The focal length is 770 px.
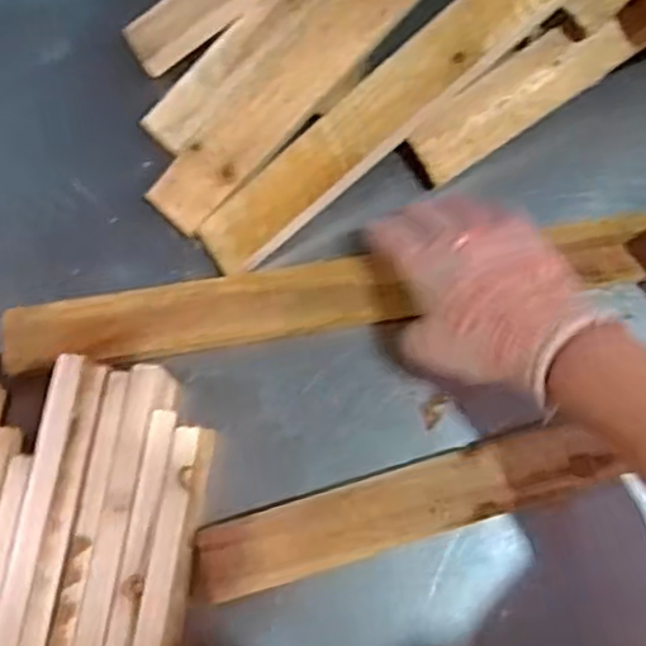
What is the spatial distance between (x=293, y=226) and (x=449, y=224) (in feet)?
0.404

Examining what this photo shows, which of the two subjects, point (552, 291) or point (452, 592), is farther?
point (452, 592)

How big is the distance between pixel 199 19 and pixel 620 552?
0.512 meters

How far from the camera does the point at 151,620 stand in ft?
1.564

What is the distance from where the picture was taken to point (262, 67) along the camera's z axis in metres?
0.610

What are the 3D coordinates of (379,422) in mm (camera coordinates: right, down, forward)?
(41, 71, 555)

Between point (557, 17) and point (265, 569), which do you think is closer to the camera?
point (265, 569)

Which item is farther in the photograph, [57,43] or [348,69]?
[57,43]

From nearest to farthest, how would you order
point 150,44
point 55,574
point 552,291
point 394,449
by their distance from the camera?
point 552,291
point 55,574
point 394,449
point 150,44

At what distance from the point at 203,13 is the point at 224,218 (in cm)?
17.8

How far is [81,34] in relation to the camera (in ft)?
2.195

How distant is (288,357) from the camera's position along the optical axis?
563mm

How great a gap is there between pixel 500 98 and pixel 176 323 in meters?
0.295

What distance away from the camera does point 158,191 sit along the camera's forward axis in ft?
1.922

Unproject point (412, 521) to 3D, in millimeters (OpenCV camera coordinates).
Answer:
(60, 132, 515)

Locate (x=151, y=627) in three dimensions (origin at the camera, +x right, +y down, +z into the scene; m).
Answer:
(-0.103, 0.183, 0.476)

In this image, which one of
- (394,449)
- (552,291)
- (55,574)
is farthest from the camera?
(394,449)

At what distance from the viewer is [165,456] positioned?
50.3 centimetres

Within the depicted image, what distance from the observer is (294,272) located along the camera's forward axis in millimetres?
563

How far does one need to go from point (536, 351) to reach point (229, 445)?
241 mm

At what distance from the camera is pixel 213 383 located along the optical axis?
0.560m

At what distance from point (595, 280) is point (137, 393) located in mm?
340

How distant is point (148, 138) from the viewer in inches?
24.70
